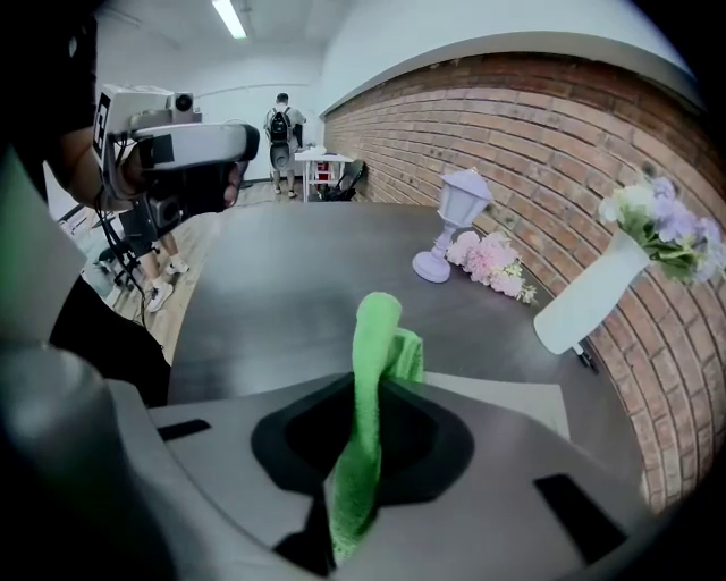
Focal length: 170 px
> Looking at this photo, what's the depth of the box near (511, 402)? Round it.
Maybe 0.12 metres.
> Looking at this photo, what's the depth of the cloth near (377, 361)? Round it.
Maybe 0.10 metres.
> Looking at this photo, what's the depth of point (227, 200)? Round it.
Maybe 0.13 metres.
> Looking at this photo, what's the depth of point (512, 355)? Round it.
Maybe 0.21 metres.
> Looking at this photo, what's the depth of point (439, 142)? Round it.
Maybe 0.61 metres.
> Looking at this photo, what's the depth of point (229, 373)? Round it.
Maybe 0.15 metres.
